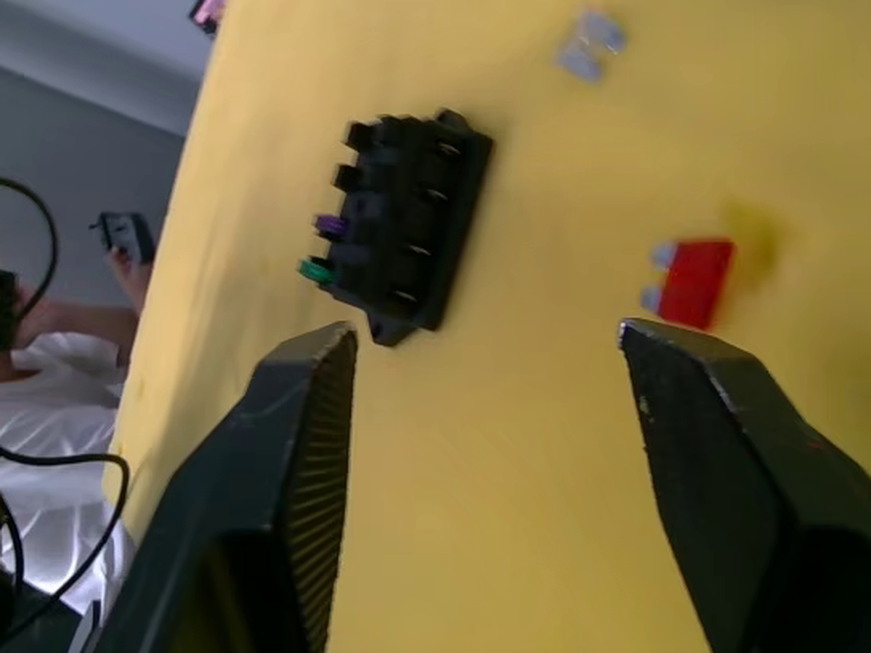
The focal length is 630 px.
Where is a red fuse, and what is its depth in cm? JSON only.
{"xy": [696, 279], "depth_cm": 12.4}
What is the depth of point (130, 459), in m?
0.536
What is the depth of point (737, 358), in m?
0.080
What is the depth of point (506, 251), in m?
0.181
